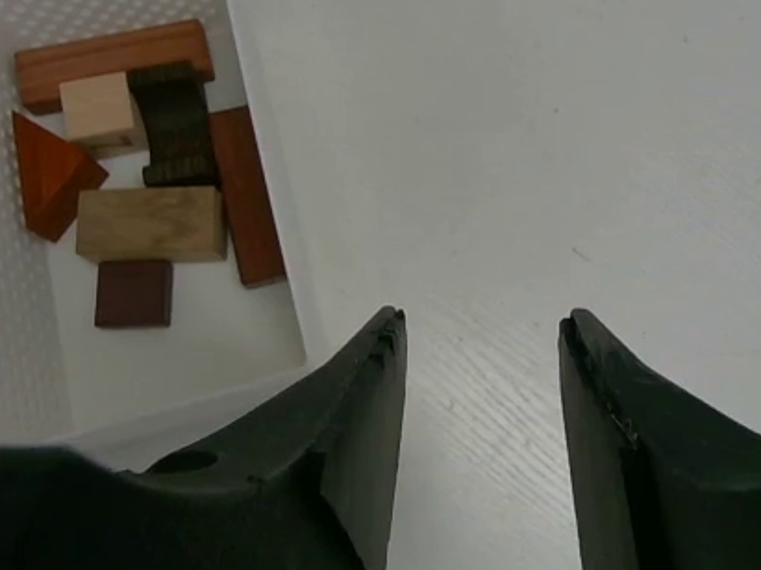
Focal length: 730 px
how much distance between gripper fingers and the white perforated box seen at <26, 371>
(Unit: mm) 237 millimetres
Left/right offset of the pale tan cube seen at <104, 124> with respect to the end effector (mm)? Left 171 millimetres
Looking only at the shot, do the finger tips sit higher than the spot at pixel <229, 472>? Yes
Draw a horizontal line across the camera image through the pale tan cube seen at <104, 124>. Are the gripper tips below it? Yes
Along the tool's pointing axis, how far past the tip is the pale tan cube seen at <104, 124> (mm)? 165 millimetres
